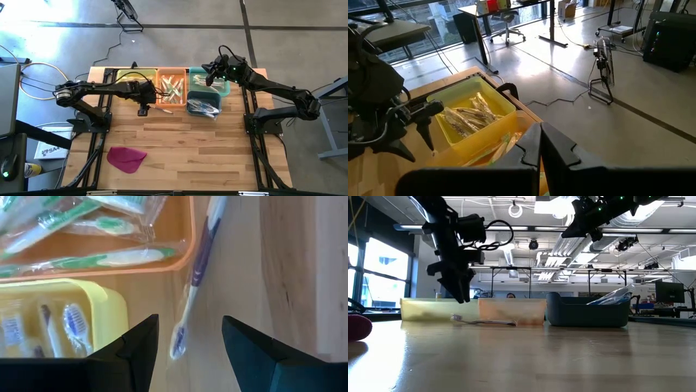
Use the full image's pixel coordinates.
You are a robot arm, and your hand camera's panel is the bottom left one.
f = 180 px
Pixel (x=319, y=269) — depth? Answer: Approx. 14.7cm
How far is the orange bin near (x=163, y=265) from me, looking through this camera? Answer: Approx. 16.2cm
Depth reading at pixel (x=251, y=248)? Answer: Approx. 15.4cm
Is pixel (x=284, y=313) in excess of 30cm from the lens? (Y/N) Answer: N
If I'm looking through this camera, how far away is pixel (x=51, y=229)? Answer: Approx. 15.9cm
